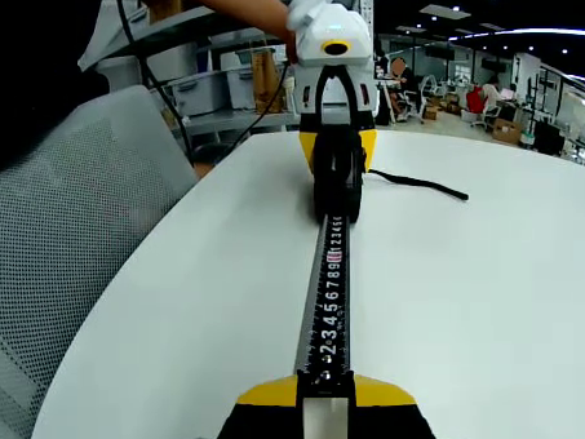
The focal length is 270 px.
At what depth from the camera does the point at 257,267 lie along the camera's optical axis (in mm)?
215

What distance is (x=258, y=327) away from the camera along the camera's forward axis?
164mm

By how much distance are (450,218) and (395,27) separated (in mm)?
6351

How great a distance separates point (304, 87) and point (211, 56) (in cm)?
284.3

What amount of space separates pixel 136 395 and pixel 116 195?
0.235 m

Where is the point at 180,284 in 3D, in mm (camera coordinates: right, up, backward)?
(-93, -50, -206)

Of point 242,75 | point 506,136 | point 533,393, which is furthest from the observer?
point 506,136

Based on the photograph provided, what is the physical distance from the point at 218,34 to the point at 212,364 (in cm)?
173.2

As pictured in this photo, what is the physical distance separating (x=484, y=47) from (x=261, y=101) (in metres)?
6.108

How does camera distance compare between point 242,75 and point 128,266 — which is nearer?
point 128,266

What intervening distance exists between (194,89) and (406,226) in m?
1.444

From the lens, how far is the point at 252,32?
1856mm

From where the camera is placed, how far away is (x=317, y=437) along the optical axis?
0.327ft

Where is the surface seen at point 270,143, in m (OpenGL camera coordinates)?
(-0.047, 0.153, -0.539)

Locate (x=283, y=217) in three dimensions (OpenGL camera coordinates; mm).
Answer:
(-9, 2, -278)

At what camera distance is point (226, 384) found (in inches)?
5.12

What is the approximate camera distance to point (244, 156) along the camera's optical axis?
48.2cm

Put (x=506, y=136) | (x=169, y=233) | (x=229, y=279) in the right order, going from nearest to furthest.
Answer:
(x=229, y=279) < (x=169, y=233) < (x=506, y=136)

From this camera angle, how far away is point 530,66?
3457 mm

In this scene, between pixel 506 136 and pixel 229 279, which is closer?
pixel 229 279

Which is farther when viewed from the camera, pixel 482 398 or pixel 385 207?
pixel 385 207

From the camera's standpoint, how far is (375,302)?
6.73 inches

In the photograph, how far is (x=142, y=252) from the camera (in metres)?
0.254
